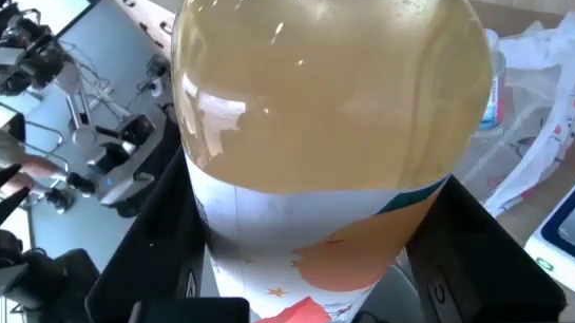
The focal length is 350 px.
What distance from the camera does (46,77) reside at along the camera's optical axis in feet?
4.189

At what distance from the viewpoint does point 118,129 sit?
1771 mm

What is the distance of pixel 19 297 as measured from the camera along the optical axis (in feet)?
1.714

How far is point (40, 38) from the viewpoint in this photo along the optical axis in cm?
130.6

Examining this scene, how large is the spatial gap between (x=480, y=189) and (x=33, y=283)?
0.718 meters

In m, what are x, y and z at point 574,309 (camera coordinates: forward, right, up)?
(0.408, 0.321, -0.166)

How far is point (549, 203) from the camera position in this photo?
1.580 ft

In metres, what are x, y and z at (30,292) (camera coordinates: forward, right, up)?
(0.526, -0.410, -0.210)

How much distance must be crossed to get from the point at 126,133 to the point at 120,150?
0.102 meters

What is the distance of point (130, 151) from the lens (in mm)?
1772

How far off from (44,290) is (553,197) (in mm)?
771

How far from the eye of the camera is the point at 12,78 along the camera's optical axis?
1.213 meters

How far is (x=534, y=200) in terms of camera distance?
19.17 inches

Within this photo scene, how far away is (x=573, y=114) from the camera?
48.1 centimetres

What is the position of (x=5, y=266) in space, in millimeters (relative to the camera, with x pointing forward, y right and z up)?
(503, -433, -162)
